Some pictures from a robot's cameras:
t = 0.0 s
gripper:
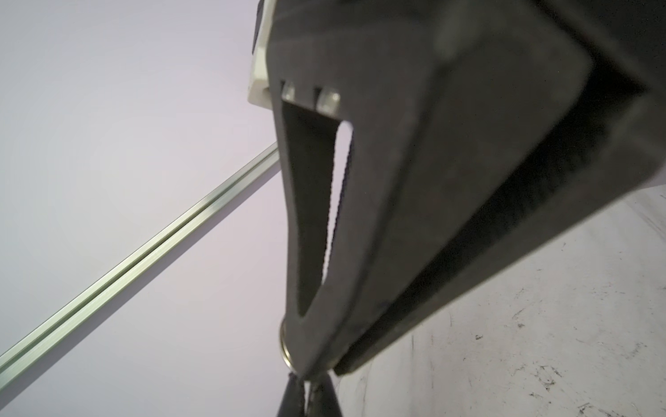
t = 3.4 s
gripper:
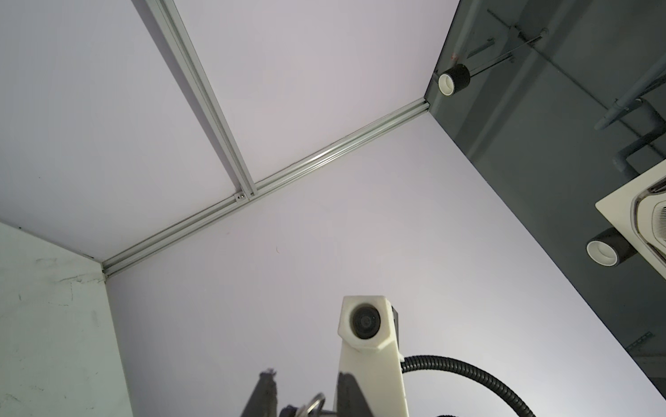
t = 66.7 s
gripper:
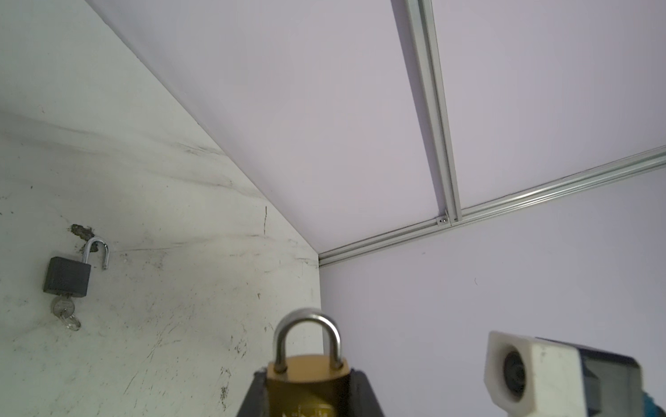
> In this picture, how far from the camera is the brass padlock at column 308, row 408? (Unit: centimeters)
8.0
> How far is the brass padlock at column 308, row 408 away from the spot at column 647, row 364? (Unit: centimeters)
78.2
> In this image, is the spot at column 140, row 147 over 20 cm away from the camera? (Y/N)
Y
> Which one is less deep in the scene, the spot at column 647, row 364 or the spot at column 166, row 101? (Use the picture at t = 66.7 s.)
spot at column 166, row 101
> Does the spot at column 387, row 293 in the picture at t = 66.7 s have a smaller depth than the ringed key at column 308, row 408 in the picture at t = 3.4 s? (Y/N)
N
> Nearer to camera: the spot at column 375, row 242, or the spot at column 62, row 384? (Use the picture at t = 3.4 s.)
spot at column 62, row 384
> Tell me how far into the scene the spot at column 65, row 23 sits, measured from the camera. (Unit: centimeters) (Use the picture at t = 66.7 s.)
33.4
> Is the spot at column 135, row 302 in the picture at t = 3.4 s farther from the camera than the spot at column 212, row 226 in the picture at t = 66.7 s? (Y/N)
Y
